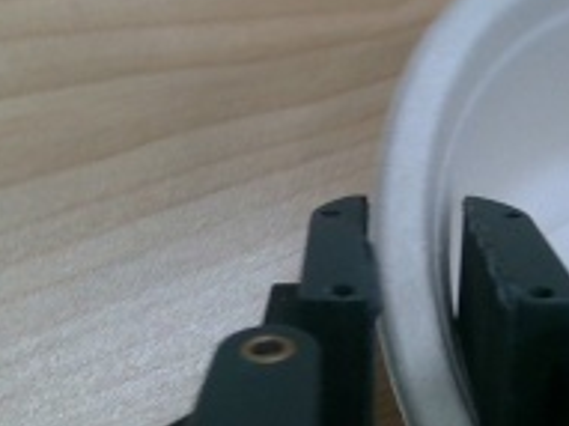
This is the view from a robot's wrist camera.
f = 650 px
Please report the distance between the lens and the surface at (129, 218).
(A) 4.9 in
(B) 8.2 in
=> (A)
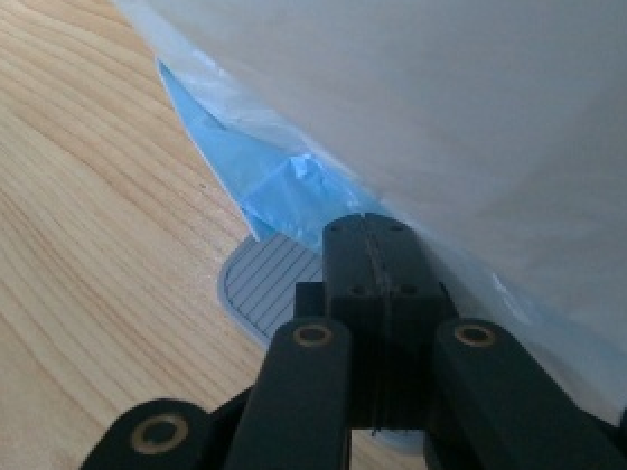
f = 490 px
Please report the distance between the lens and the surface at (337, 332).
(A) 2.1 in
(B) 2.9 in
=> (B)
